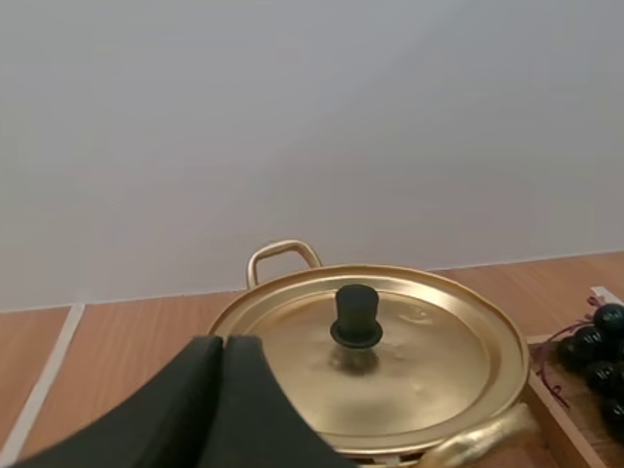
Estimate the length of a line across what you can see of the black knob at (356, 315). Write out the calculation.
Physical size ≈ 3.3 cm
Edge pixels: (356, 284), (356, 347)
Size in pixels = 347 - 284 = 63 px
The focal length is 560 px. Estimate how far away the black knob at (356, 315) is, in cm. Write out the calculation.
Depth = focal length * physical size / size in pixels = 560 * 3.3 / 63 = 29.3 cm
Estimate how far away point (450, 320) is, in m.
0.321
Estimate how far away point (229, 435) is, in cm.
7.4
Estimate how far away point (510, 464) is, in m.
0.308
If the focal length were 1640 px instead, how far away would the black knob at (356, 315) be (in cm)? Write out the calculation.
Depth = focal length * physical size / size in pixels = 1640 * 3.3 / 63 = 85.9 cm
